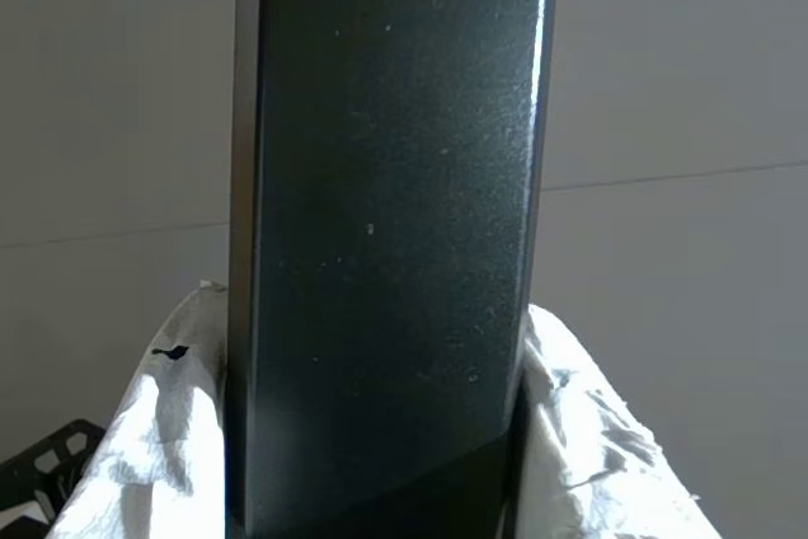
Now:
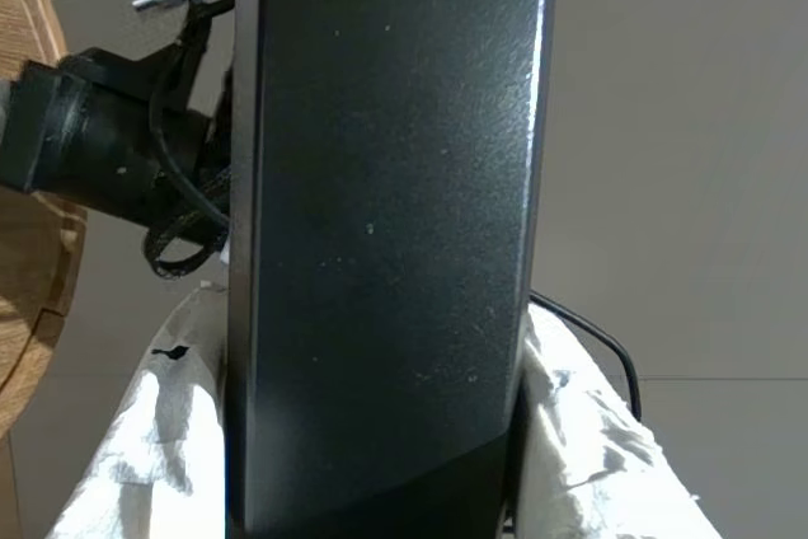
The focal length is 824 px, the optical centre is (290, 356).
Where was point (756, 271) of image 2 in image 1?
[674, 62]
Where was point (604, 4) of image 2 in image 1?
out of view
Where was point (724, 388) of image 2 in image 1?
[647, 186]
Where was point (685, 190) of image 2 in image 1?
out of view
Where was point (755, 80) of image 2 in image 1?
out of view
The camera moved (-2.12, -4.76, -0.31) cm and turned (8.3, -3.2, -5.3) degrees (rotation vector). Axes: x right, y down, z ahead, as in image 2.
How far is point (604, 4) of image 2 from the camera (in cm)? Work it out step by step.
Same point in image 1: out of view, so can't triangulate
Estimated depth ≈ 80.3 cm
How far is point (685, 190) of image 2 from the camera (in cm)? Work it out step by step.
Same point in image 1: out of view, so can't triangulate
Estimated depth ≈ 80.1 cm
